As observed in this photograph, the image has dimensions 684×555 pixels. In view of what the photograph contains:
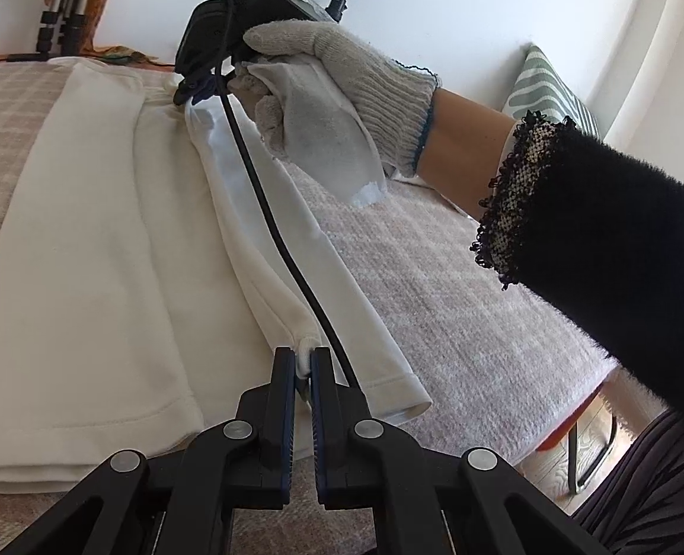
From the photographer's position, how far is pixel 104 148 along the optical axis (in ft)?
0.642

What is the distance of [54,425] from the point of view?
0.278 ft

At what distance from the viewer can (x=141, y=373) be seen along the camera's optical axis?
0.115 meters

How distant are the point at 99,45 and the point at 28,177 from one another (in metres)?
0.438

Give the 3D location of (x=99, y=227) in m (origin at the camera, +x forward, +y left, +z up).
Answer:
(0.151, 0.120, 0.024)

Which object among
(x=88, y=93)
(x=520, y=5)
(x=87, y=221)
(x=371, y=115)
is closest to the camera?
(x=87, y=221)

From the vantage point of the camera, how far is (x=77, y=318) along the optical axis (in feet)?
0.378

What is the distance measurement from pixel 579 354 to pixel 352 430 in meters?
0.347

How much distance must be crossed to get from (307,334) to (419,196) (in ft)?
1.022

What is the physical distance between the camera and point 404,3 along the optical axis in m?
0.562

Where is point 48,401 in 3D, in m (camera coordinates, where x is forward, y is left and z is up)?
(0.089, 0.098, -0.044)

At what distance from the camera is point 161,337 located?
0.420 feet

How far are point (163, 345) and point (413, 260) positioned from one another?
20.6 centimetres

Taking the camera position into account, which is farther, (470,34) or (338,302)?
(470,34)

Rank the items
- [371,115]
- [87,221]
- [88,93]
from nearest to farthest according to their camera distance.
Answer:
1. [87,221]
2. [371,115]
3. [88,93]

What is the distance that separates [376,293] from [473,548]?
0.600 feet

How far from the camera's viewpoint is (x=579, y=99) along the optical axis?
94.2 cm

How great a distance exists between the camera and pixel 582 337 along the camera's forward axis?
352 millimetres

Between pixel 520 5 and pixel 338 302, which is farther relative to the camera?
pixel 520 5

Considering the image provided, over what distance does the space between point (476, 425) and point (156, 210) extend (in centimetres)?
21.4

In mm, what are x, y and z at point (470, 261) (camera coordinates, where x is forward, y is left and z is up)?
(337, -125, 15)

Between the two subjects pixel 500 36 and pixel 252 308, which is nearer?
pixel 252 308

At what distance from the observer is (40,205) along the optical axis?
139mm
